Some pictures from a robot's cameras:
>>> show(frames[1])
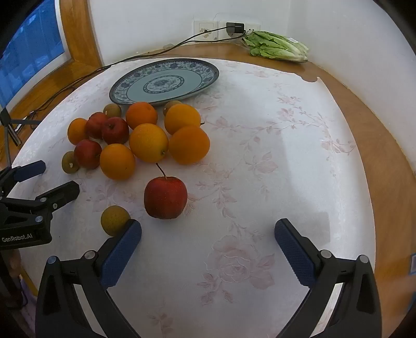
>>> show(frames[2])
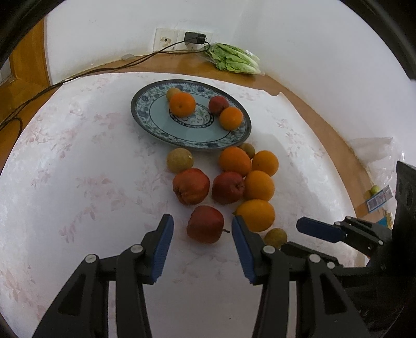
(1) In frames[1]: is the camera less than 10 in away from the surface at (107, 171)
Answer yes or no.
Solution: Yes
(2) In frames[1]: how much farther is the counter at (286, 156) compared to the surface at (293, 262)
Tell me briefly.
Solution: Roughly 2.9 in farther from the camera.
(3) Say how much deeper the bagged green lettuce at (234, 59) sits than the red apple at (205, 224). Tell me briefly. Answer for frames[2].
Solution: That's about 11.1 in.
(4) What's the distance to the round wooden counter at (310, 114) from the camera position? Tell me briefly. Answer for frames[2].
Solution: The depth is 17.9 in.
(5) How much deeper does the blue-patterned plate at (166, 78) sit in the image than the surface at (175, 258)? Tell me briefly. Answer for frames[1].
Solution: Looks like 5.1 in.
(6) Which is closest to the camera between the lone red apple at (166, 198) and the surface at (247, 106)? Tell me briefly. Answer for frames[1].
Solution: The lone red apple at (166, 198) is closer to the camera.
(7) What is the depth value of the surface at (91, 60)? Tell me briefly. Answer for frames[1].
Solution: About 12.6 in.
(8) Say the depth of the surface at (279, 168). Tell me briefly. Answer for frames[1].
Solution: Estimated at 5.5 in.
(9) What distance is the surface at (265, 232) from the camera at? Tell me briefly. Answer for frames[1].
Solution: Roughly 4.4 in from the viewpoint.
